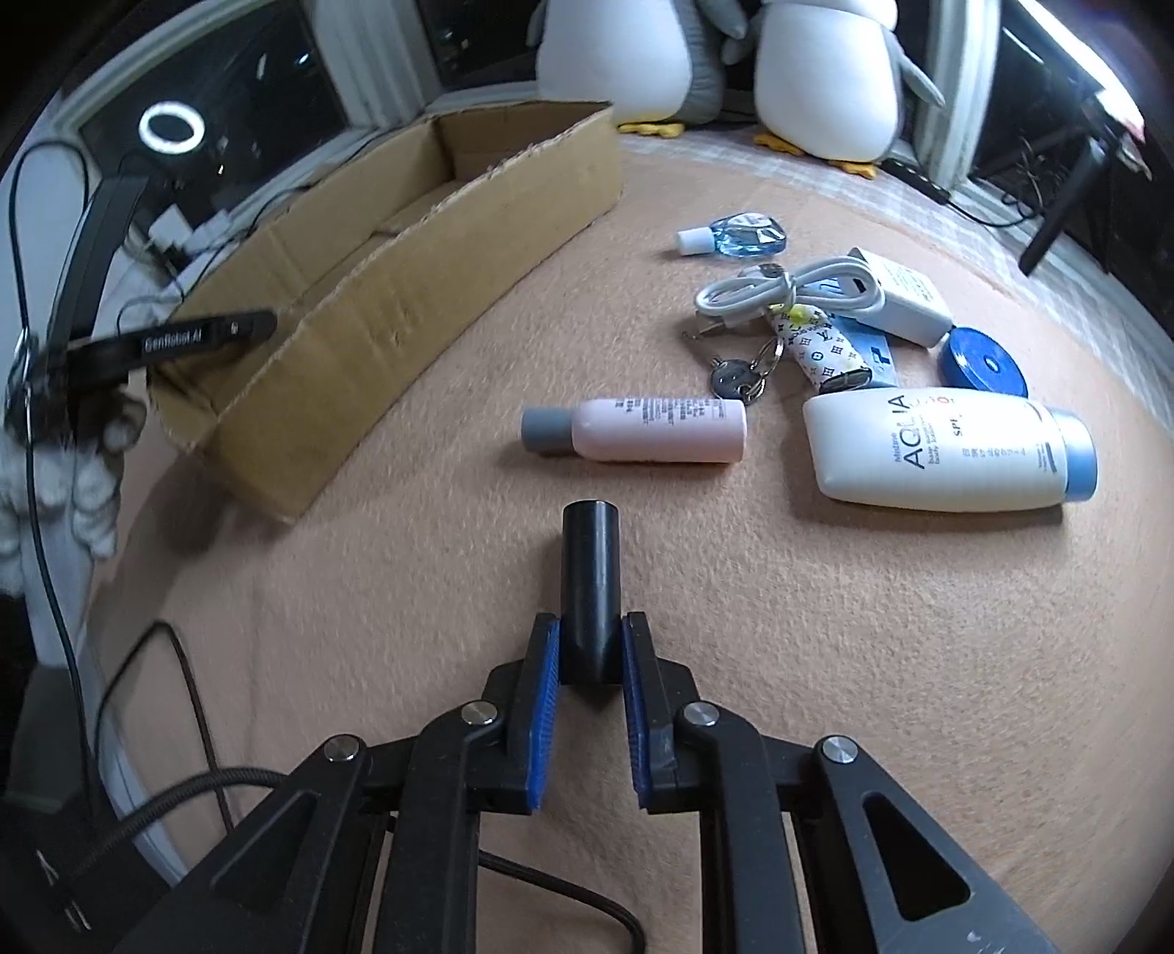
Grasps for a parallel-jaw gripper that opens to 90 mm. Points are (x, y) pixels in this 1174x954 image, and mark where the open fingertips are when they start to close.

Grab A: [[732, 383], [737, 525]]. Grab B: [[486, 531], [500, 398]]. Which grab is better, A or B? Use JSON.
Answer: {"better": "A", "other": "misses"}

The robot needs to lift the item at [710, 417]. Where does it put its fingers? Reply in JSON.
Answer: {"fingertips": [[615, 383], [629, 517]]}

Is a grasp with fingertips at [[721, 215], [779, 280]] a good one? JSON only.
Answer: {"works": true}

